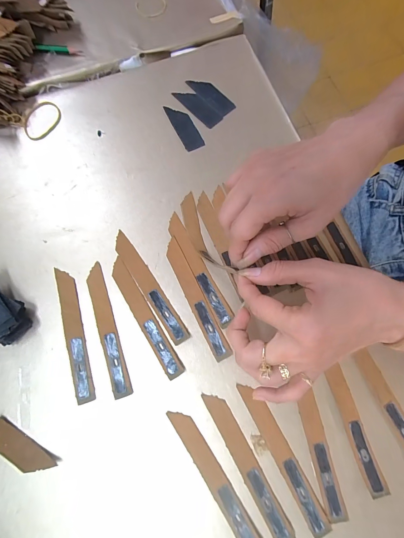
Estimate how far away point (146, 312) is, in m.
0.263
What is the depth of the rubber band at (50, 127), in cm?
32.4
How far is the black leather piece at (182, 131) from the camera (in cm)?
32.1
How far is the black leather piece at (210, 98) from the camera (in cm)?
33.1
